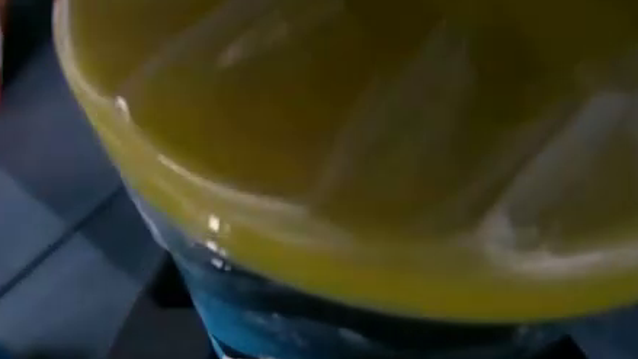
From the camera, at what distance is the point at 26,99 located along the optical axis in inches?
15.82

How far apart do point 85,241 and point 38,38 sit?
0.790 ft

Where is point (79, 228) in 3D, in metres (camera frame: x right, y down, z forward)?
(-0.172, 0.036, 0.331)

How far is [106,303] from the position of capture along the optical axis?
29.9cm

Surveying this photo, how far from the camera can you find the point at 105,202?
34.4 cm

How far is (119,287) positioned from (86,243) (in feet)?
0.145

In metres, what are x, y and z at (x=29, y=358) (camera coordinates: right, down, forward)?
(-0.175, 0.109, 0.276)

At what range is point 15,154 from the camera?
367 millimetres

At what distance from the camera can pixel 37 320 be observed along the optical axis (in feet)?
0.951

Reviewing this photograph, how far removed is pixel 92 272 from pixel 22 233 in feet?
0.214

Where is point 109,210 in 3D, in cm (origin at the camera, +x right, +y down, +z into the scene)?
(-15.4, 2.3, 34.0)

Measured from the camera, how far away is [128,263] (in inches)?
12.42

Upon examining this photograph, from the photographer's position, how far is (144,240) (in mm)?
326

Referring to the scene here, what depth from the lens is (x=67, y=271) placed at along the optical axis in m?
0.311

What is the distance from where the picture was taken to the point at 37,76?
0.419 metres
